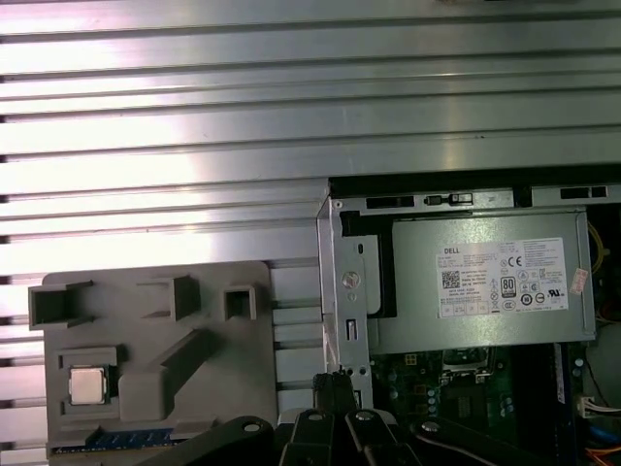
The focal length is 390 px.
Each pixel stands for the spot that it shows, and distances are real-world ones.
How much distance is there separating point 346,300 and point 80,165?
31.8 cm

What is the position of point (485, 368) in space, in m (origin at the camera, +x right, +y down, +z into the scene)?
(0.164, 0.122, 0.357)

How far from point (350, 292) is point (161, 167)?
261 millimetres

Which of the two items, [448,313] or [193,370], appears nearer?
[448,313]

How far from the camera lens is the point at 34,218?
0.375 metres

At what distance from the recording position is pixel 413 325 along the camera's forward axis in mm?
221

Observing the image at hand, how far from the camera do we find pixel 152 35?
1.255 ft

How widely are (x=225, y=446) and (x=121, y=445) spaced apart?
0.320 metres

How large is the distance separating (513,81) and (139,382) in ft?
1.414

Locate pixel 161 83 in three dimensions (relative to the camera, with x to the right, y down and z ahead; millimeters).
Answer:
(-150, -154, 382)

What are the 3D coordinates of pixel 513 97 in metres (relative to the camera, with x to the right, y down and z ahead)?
(0.209, -0.144, 0.391)

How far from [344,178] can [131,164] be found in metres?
0.261

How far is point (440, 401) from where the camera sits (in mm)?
357

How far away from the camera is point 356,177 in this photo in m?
0.211

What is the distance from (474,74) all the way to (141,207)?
0.363 metres

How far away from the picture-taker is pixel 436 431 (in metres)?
0.103

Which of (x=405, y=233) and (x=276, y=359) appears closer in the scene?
(x=405, y=233)

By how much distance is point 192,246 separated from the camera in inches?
14.81

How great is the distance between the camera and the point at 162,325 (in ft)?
1.200

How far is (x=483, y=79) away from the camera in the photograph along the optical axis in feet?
1.283

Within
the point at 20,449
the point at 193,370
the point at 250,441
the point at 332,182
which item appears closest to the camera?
the point at 250,441

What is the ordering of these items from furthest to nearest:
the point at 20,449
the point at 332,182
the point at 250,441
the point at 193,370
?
the point at 20,449 → the point at 193,370 → the point at 332,182 → the point at 250,441

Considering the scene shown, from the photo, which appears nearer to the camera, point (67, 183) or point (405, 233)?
point (405, 233)
